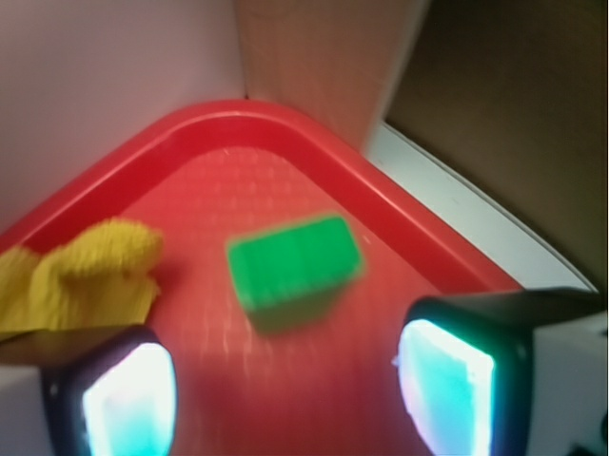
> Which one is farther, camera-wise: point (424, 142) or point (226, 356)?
Point (424, 142).
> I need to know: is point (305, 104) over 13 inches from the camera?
No.
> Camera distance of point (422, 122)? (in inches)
6.4 inches.
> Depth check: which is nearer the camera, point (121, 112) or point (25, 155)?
Point (25, 155).
